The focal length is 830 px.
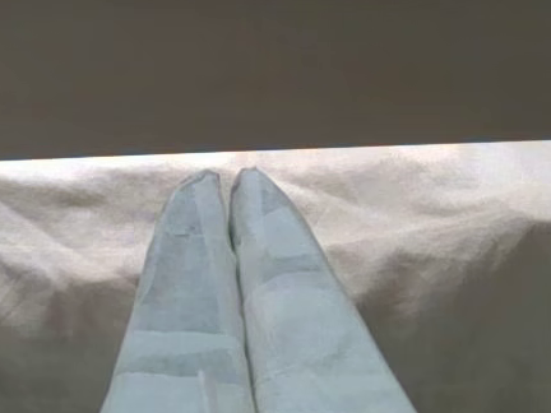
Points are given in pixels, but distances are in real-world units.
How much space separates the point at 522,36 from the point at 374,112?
6.9 centimetres

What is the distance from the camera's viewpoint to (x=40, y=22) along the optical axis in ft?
1.125

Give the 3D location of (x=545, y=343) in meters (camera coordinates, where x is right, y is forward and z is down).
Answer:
(0.199, 0.656, 0.104)

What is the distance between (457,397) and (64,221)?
337mm

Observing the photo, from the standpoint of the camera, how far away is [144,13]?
13.67 inches

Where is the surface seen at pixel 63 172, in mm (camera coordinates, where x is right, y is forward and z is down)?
(-169, 647, -27)

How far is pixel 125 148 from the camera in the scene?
0.396 m

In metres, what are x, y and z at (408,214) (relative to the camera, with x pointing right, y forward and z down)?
(0.099, 0.663, 0.007)

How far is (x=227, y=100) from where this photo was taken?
384mm

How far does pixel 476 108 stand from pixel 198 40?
0.135 m

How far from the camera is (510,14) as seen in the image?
14.64 inches

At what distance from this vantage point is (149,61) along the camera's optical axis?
364 millimetres

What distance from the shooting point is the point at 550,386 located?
662 mm

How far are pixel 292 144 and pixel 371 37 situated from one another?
0.214 feet

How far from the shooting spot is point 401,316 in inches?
25.38

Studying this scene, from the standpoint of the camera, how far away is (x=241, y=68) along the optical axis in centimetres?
37.3
